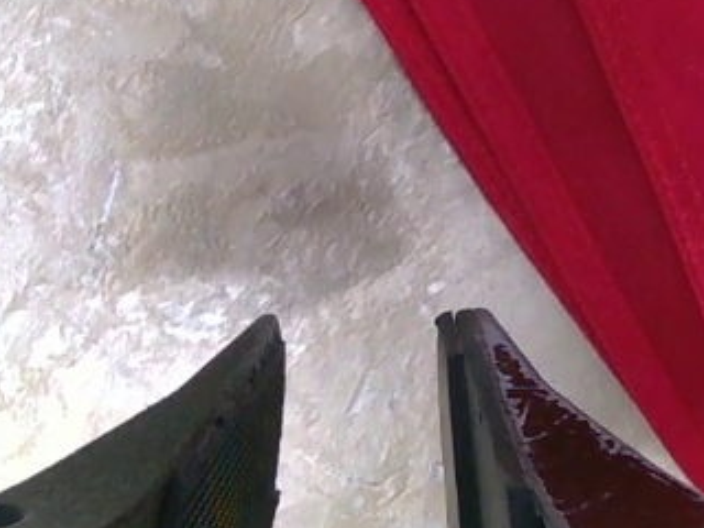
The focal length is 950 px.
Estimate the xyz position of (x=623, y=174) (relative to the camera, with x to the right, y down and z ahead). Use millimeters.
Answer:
(49, -16, 166)

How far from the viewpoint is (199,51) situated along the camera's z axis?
147 millimetres

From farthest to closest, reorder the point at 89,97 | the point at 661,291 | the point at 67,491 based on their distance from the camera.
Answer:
1. the point at 661,291
2. the point at 89,97
3. the point at 67,491

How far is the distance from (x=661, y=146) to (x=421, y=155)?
0.143ft

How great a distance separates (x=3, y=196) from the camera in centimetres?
15.2

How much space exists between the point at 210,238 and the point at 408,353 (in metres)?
0.043

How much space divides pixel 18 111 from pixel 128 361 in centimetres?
4.7

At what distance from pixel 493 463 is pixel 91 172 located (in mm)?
88

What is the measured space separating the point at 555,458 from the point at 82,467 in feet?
0.147

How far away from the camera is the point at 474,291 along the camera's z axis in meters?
0.173

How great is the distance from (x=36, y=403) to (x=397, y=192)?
0.071 m

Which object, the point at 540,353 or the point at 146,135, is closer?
the point at 146,135

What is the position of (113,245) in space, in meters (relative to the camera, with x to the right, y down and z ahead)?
(-0.039, -0.003, 0.158)

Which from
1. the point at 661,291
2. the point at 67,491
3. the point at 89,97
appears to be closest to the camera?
the point at 67,491

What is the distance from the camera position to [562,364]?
0.598 ft

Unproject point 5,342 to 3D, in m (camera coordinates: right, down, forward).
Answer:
(-0.057, 0.012, 0.163)

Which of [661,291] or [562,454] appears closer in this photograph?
[562,454]

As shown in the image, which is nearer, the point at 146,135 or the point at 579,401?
the point at 146,135

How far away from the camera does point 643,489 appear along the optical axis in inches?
3.33

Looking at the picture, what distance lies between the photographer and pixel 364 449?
0.183 meters

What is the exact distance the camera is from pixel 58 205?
0.154 meters

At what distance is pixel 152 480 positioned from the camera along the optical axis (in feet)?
0.287

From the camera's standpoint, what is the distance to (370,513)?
190 millimetres
